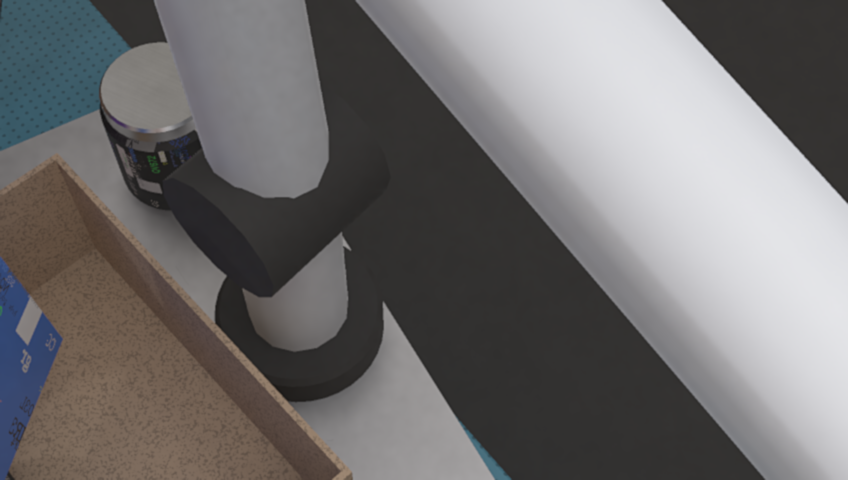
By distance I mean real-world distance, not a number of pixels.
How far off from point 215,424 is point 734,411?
0.548 metres

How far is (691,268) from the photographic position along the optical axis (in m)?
0.319

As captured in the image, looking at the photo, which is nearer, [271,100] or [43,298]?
[271,100]

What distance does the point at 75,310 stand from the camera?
0.861m

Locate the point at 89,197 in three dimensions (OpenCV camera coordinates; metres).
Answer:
(-0.218, -0.028, 0.772)

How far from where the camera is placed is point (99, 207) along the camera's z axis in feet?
2.521

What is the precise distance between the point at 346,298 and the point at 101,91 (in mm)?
227

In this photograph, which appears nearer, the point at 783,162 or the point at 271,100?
the point at 783,162

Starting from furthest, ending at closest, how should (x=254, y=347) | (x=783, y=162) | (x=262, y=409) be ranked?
(x=254, y=347), (x=262, y=409), (x=783, y=162)

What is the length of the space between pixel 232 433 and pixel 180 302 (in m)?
0.116

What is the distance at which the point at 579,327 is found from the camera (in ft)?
5.075

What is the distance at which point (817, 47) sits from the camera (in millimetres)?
1790

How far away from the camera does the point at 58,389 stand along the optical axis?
82.9 centimetres

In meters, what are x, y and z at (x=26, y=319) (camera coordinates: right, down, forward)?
(-0.241, 0.048, 0.719)

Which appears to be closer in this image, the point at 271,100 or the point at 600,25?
the point at 600,25

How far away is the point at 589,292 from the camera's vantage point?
157.3 centimetres

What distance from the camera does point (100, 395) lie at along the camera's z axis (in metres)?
0.828

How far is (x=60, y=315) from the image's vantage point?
859 millimetres

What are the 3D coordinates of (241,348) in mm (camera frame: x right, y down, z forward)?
(-125, 74, 812)

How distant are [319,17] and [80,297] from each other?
3.346 ft

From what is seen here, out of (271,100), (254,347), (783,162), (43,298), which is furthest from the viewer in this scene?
(43,298)

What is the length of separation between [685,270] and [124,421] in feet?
1.910
